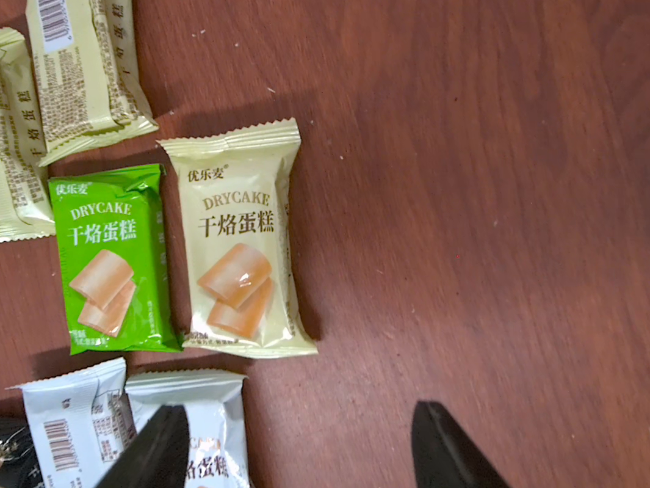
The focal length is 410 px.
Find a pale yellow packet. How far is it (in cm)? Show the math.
Location: (231, 168)
Edges: (228, 132), (256, 357)
Size in the image = sqrt((256 - 228)^2 + (357 - 132)^2) = 227 px
Real size ≈ 8.0 cm
Distance = focal length * real size / size in the image = 410 * 8.0 / 227 = 14.4 cm
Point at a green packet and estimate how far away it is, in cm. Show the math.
Location: (108, 209)
Edges: (60, 268), (166, 257)
Size in the image = sqrt((166 - 60)^2 + (268 - 257)^2) = 107 px
Real size ≈ 4.4 cm
Distance = focal length * real size / size in the image = 410 * 4.4 / 107 = 16.9 cm
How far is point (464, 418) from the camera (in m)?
0.156
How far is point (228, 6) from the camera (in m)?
0.165
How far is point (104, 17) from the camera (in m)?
0.154
